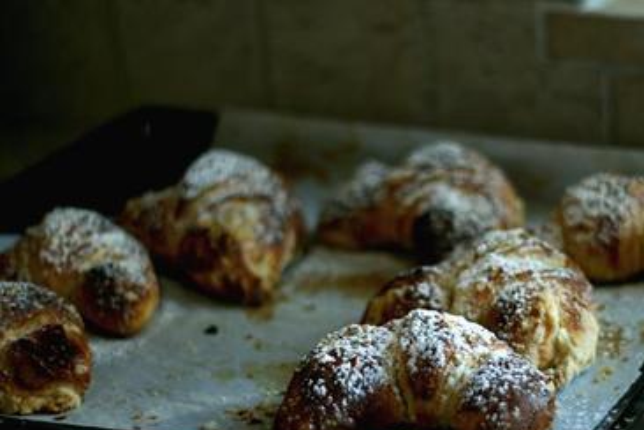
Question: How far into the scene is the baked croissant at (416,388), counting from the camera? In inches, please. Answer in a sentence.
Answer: In camera coordinates, the baked croissant at (416,388) has a depth of 44.6 inches.

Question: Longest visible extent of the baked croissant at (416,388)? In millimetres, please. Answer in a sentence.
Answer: A ruler laid along the baked croissant at (416,388) would read about 120 millimetres.

